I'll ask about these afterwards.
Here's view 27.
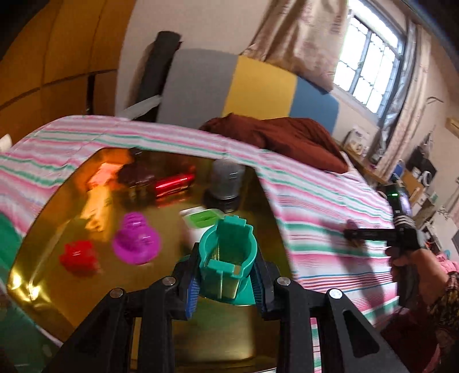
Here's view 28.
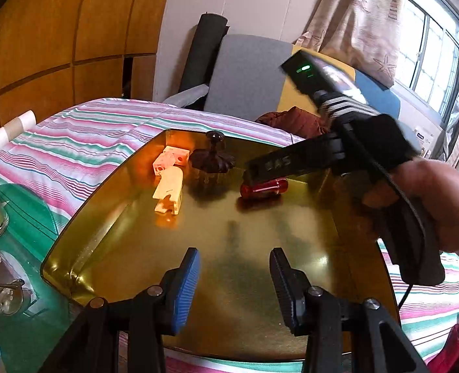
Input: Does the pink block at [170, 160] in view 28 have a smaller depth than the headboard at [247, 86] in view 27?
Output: yes
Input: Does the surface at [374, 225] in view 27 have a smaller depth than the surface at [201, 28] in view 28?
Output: yes
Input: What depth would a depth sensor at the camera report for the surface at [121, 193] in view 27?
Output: 235mm
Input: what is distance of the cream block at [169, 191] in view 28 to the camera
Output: 207mm
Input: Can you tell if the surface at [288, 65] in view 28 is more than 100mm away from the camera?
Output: yes
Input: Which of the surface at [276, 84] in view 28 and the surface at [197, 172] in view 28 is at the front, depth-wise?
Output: the surface at [197, 172] in view 28
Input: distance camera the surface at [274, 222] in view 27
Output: 193mm
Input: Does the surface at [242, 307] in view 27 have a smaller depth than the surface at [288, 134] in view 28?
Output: yes
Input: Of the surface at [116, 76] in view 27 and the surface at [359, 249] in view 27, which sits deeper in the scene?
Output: the surface at [116, 76] in view 27
